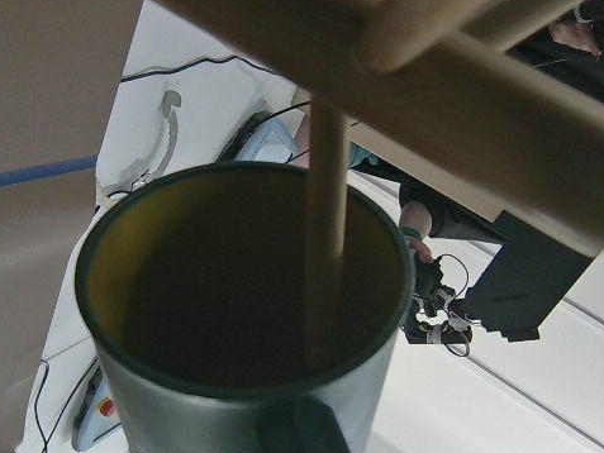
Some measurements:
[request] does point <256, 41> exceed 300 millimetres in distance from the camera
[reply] Nope
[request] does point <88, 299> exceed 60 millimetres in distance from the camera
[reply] Yep
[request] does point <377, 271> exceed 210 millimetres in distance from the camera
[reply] Nope
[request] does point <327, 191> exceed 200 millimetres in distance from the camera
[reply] Nope
